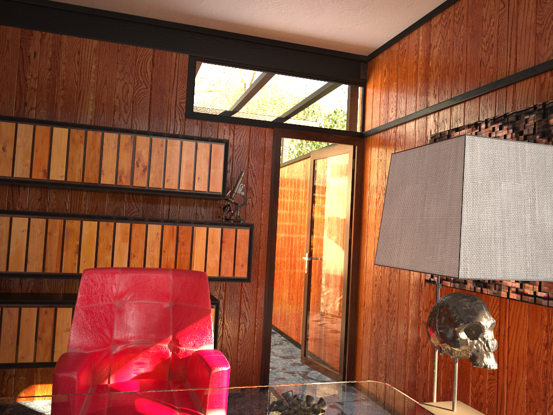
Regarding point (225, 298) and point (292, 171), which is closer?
point (225, 298)

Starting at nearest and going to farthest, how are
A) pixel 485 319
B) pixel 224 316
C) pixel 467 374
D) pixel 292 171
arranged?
1. pixel 485 319
2. pixel 467 374
3. pixel 224 316
4. pixel 292 171

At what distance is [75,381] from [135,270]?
0.69 metres

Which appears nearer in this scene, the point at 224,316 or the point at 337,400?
the point at 337,400

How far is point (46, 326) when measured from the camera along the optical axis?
9.10 feet

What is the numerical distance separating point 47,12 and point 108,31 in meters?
0.38

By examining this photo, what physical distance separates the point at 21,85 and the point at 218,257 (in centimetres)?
167

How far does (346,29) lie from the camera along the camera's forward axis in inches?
130

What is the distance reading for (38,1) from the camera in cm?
309

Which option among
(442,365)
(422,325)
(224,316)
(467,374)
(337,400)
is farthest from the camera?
(224,316)

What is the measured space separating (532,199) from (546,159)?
0.09m

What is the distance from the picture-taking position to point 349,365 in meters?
3.67

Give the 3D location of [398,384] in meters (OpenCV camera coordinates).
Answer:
(0.79, 1.14, 3.09)

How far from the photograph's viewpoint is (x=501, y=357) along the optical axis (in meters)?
2.27

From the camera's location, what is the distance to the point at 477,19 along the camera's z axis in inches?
102

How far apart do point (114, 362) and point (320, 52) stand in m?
2.65

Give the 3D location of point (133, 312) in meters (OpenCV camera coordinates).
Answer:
(-0.66, 0.48, 2.21)

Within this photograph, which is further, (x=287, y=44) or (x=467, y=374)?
(x=287, y=44)

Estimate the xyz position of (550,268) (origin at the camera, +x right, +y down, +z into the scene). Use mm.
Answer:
(539, 120, 944)

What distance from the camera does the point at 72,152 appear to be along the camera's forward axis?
284cm

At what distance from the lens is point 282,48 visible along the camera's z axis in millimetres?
3592

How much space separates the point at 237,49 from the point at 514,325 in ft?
8.31

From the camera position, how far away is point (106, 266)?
113 inches
